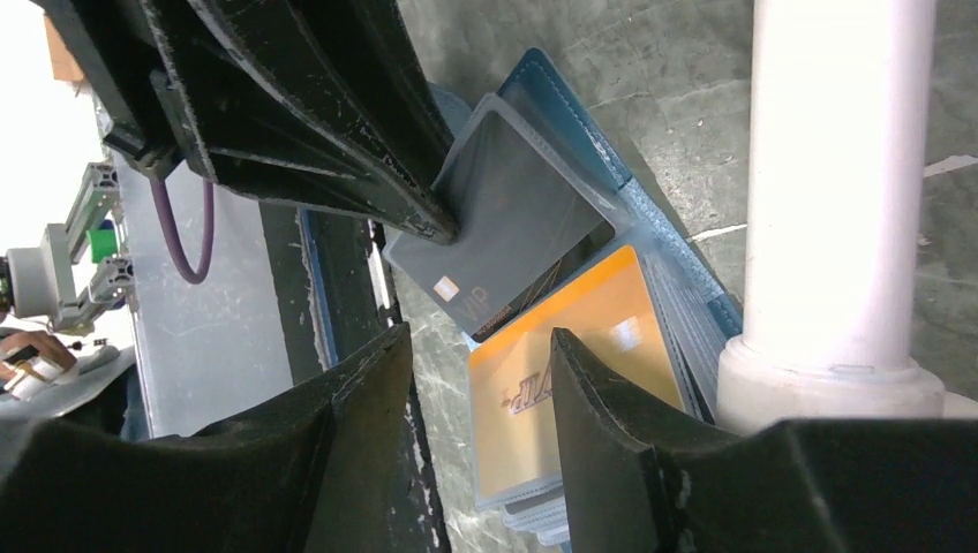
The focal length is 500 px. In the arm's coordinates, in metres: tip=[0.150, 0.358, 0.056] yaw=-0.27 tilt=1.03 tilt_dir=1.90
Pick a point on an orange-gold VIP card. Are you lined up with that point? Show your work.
Orange-gold VIP card: pixel (599, 305)
Spot straight below the gripper: (539, 323)
Error right in the image ≈ 0.025 m
Error up in the image ≈ 0.009 m
Image right, in the arm's axes = (cos(yaw), sin(yaw)) = (cos(-0.27), sin(-0.27)) = (0.964, -0.267)
Image up, in the arm's axes = (-sin(yaw), cos(yaw)) = (0.267, 0.964)
Move = error right × image right + error up × image up = 0.025 × (0.964, -0.267) + 0.009 × (0.267, 0.964) = (0.027, 0.002) m
Goal = tip + move = (0.150, 0.358) + (0.027, 0.002) = (0.177, 0.360) m
Length of the move = √(0.027² + 0.002²) = 0.027 m
Lined up (within 0.02 m)? 0.027 ≥ 0.02, so no
